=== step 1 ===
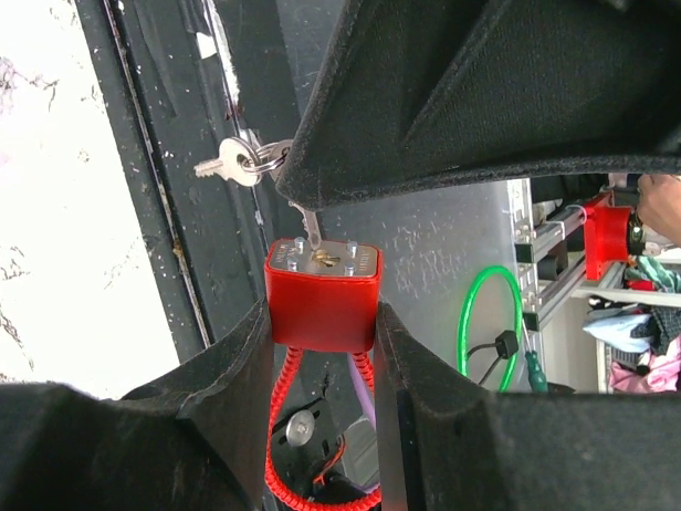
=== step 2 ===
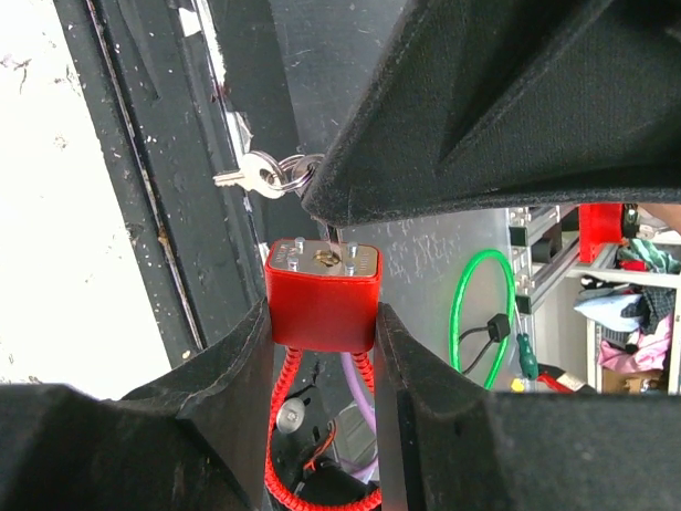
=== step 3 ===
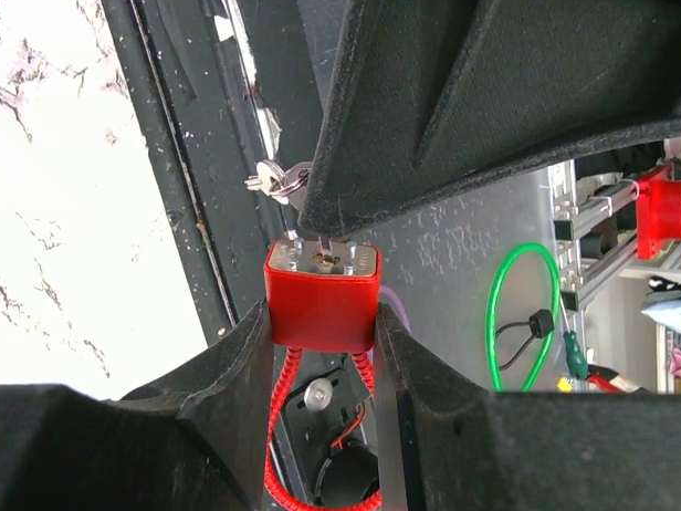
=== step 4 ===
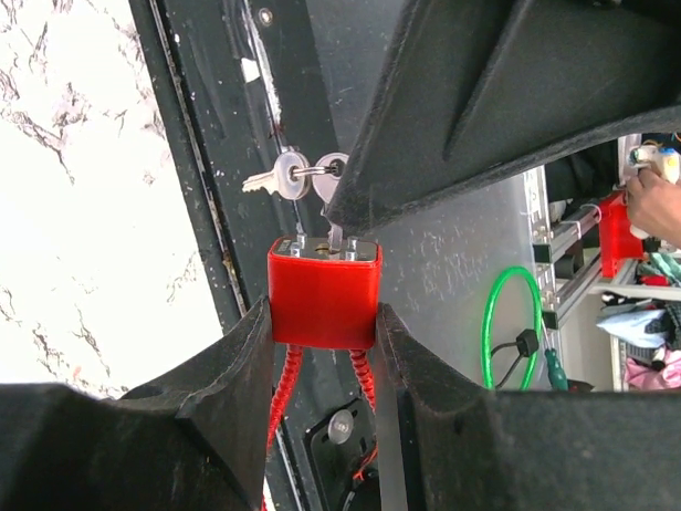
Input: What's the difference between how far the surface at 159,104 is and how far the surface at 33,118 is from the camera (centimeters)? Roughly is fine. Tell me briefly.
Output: 5 centimeters more distance.
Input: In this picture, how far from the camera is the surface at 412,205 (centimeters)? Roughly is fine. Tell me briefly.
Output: I'd say 12 centimeters.
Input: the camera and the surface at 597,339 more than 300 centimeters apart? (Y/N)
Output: N
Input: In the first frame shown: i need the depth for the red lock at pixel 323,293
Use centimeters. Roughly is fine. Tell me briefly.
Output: I'd say 12 centimeters.
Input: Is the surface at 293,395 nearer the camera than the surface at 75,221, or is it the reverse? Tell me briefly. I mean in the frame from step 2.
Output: The nearer one is the surface at 75,221.
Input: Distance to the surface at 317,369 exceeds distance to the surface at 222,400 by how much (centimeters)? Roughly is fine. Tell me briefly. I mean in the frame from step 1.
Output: The surface at 317,369 is 31 centimeters farther back.
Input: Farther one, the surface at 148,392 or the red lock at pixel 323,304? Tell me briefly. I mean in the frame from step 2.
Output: The farther one is the red lock at pixel 323,304.
